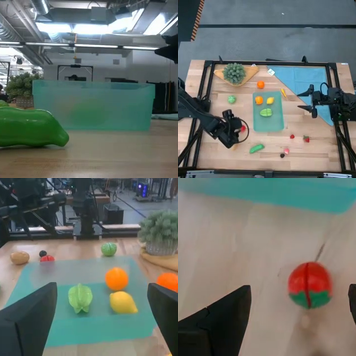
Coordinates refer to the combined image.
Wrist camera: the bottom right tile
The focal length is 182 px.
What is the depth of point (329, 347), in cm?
17.9
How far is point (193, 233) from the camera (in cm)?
23.5
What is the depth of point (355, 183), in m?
0.20
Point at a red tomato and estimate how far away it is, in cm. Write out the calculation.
Pixel: (309, 285)
Edges: (303, 263), (315, 307)
Apparent span = sqrt((315 - 303)^2 + (307 - 263)^2) = 46 px
Real span ≈ 4.0 cm
Depth = focal length * real span / apparent span = 182 * 4.0 / 46 = 15.8 cm
